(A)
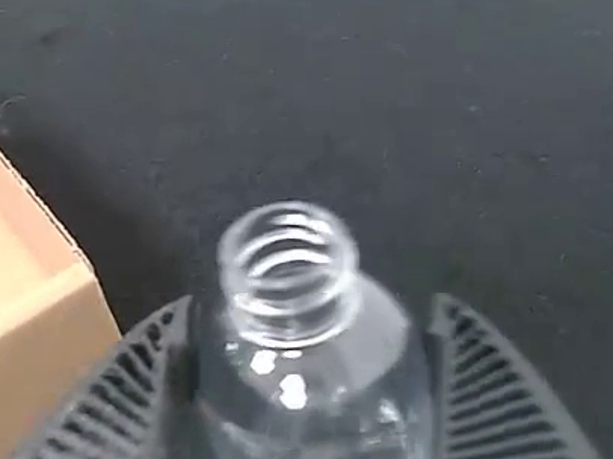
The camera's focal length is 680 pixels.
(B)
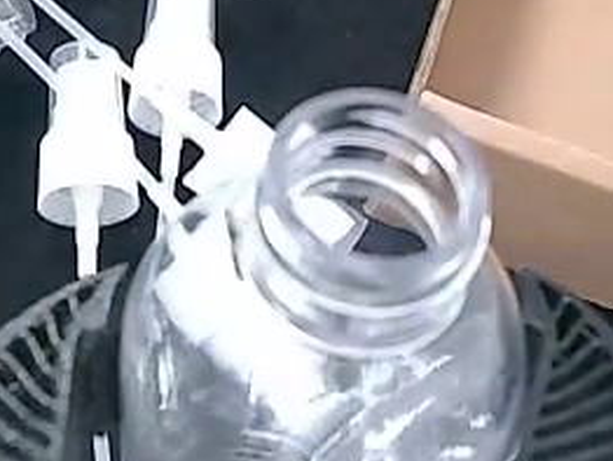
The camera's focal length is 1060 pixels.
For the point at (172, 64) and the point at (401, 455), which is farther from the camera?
point at (172, 64)
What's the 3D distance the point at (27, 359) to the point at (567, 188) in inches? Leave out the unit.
5.3
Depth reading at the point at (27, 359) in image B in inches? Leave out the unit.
4.4
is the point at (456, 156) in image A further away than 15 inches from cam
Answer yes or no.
No.
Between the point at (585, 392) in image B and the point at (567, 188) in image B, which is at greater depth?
point at (567, 188) in image B
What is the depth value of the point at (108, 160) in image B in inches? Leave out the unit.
9.2
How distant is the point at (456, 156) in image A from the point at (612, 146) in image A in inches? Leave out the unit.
2.3
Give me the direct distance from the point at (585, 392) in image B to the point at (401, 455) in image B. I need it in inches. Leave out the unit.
0.8
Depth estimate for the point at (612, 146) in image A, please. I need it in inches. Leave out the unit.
10.2
